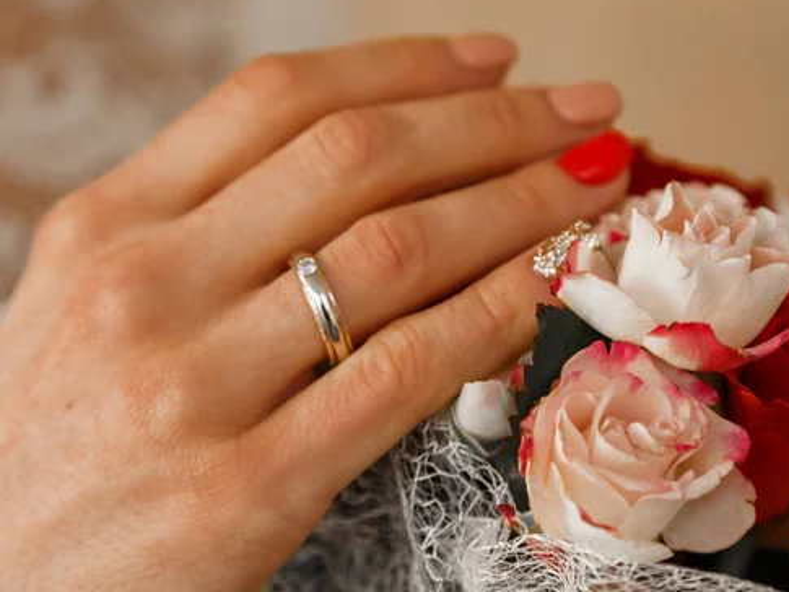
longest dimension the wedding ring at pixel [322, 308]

21 millimeters.

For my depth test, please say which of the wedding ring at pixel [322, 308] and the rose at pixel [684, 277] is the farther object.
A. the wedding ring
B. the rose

A. the wedding ring

